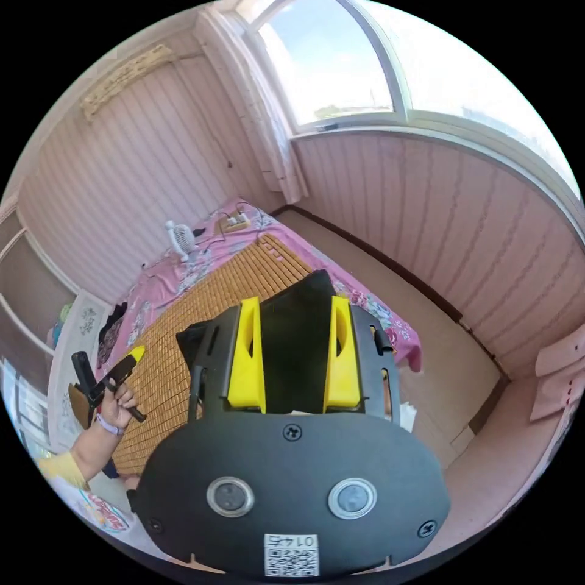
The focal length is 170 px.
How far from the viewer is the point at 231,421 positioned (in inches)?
1.78
